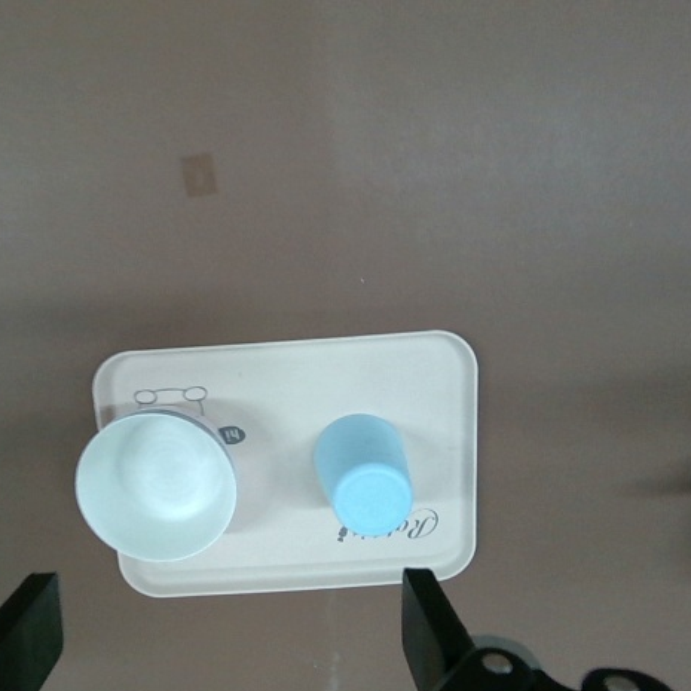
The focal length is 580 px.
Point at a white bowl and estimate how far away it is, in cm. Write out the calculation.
Pixel: (158, 486)
Opposite edges: (86, 522), (225, 452)
Size in the image = √((225 − 86)² + (522 − 452)²) = 156 px
Actual size ≈ 11.6 cm
Distance from the camera = focal length × actual size / size in the image = 580 × 11.6 / 156 = 43.1 cm
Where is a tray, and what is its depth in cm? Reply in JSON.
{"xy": [281, 373], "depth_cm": 46.5}
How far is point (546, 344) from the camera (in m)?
0.458
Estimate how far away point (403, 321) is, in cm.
45.5
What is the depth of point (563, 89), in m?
0.415
